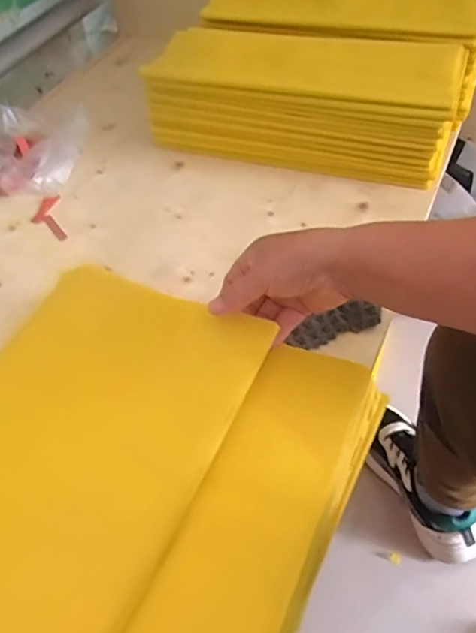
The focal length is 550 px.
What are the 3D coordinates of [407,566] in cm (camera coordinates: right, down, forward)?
(24.4, 36.0, 77.2)

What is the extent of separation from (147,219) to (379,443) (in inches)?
18.78

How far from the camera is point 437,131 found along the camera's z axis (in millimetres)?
591

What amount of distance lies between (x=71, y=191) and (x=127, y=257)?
0.16 meters

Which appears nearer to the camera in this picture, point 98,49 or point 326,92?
point 326,92

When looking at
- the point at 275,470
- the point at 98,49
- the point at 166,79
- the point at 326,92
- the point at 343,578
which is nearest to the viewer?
the point at 275,470

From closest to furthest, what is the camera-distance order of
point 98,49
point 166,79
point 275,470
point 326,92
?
point 275,470 < point 326,92 < point 166,79 < point 98,49

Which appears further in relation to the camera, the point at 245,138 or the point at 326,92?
the point at 245,138

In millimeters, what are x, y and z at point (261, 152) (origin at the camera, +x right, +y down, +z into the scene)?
(31, -213, 710)

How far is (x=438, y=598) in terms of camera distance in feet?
2.44

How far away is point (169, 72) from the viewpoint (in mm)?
696

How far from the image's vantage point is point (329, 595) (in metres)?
0.75

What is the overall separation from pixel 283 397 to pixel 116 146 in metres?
0.54

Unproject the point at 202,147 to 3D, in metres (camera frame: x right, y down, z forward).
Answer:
(-0.046, -0.226, 0.736)

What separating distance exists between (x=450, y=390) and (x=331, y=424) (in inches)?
5.70

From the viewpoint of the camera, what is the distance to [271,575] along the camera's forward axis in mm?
351

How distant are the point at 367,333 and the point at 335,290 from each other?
134 millimetres

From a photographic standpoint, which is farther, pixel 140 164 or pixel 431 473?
pixel 140 164

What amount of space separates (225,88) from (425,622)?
0.75 meters

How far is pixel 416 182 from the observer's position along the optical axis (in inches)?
25.80

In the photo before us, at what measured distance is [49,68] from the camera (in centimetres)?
103.0

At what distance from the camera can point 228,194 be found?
0.69 meters

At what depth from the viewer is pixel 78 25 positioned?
3.465 ft
